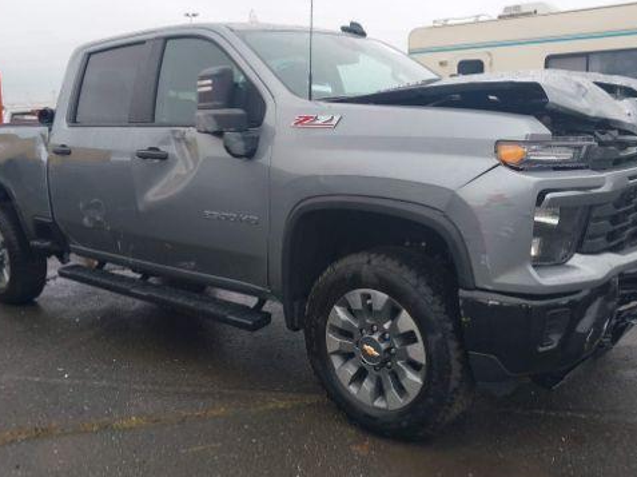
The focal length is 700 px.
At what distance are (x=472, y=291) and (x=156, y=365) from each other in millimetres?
2298

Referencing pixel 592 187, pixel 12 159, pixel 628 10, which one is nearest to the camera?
pixel 592 187

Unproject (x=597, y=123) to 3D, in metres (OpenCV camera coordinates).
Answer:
(1.12, -0.46, 2.80)

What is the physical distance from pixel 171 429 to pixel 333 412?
803 millimetres

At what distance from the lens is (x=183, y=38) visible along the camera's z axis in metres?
4.03

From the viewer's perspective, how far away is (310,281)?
3.47m

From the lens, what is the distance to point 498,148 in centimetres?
262

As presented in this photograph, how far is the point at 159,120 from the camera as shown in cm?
404

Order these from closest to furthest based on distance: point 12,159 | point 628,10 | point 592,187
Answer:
1. point 592,187
2. point 12,159
3. point 628,10

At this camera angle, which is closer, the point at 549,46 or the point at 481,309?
the point at 481,309

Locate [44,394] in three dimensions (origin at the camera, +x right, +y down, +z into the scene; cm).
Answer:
(-150, 86, 384)

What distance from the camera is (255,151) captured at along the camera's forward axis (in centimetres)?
341

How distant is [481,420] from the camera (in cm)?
340

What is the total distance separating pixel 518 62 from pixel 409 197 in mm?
8215

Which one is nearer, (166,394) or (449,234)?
(449,234)

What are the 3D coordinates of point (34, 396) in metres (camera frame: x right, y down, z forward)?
(-1.56, 0.86, 3.82)

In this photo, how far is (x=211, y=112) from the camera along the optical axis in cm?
328

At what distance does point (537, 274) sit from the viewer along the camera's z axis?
2.60 meters

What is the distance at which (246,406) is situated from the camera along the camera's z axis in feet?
11.9

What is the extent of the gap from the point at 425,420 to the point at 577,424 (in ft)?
2.86

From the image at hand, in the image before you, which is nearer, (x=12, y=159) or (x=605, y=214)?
(x=605, y=214)

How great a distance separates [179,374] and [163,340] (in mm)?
708

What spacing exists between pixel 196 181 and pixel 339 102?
0.92 meters
